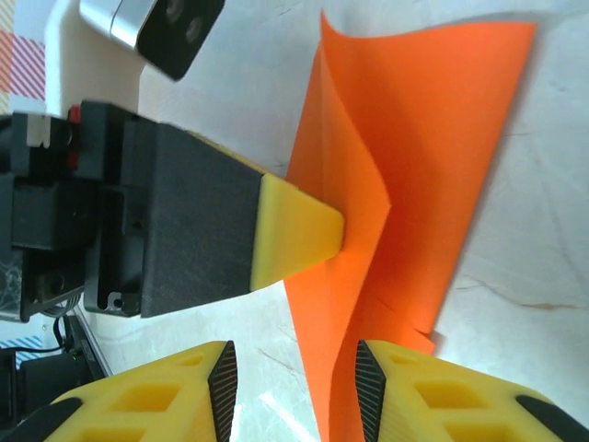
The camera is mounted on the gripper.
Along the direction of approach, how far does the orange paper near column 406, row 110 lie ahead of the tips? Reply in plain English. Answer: Roughly 7.0 cm ahead of the tips.
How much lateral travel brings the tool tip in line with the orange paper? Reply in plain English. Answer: Best guess: 4.1 cm right.
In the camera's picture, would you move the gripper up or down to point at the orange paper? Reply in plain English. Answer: Shift up.
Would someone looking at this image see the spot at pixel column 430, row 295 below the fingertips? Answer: No.
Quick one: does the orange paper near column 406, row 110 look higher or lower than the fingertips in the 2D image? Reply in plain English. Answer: The orange paper near column 406, row 110 is higher in the 2D image.
